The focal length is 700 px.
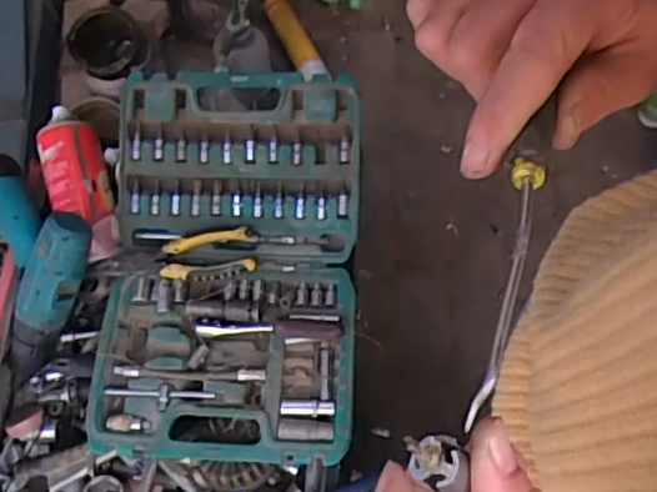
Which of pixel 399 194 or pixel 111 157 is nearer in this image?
pixel 111 157

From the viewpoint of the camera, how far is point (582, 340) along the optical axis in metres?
0.353

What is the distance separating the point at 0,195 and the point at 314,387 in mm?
368

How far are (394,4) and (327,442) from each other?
1.341 metres

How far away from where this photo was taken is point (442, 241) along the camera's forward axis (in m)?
1.525

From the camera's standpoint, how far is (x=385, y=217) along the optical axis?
1.557m

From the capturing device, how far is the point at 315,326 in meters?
0.663

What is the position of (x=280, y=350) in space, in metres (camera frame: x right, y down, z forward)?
(-0.046, 0.100, 0.669)

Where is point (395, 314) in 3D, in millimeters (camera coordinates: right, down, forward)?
(137, 140, 1433)

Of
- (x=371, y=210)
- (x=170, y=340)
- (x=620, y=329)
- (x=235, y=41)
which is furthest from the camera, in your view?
(x=371, y=210)

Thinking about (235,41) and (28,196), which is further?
(235,41)

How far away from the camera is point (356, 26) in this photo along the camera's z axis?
1.674 metres

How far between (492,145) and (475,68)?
0.130ft

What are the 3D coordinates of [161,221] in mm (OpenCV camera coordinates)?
(-170, -25, 712)

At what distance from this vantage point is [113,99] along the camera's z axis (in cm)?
137.2

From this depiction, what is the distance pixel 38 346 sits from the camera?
2.256ft

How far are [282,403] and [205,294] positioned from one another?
0.444 feet

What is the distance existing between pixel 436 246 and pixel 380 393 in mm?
370

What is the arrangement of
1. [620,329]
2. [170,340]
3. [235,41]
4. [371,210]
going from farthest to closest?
[371,210] → [235,41] → [170,340] → [620,329]

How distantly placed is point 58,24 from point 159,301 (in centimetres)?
100.8

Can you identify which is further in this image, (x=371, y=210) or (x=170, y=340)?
(x=371, y=210)

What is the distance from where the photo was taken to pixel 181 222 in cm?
71.2

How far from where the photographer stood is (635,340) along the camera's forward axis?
0.303m
